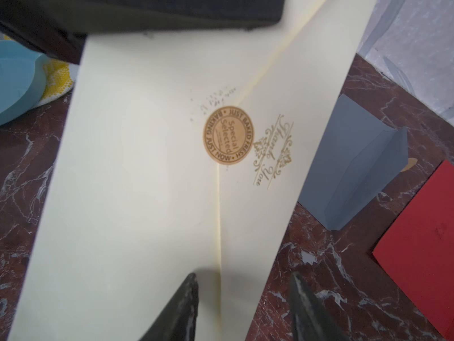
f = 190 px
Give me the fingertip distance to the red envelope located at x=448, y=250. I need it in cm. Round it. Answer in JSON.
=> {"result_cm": 33}
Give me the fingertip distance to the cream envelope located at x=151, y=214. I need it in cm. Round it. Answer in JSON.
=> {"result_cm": 5}
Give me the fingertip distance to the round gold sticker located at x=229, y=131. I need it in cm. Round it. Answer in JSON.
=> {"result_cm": 7}
